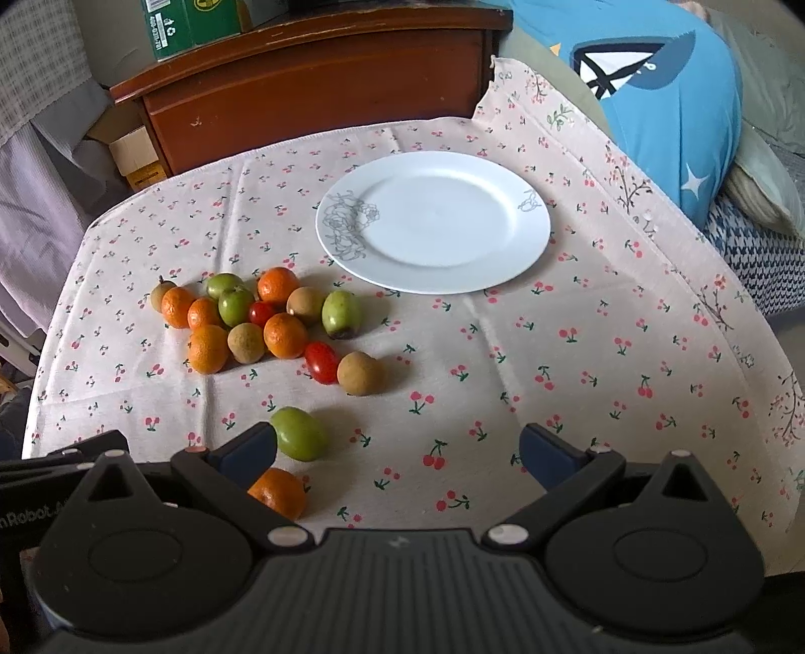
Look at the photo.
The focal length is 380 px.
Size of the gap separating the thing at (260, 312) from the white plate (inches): 2.5
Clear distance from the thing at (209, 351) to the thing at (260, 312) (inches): 0.8
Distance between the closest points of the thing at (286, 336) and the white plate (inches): 2.4
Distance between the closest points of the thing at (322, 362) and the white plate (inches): 2.4
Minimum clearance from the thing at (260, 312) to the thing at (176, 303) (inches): 2.3
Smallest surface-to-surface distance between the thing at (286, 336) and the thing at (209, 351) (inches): 1.2
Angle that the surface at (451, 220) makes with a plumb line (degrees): 88
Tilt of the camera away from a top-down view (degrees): 35
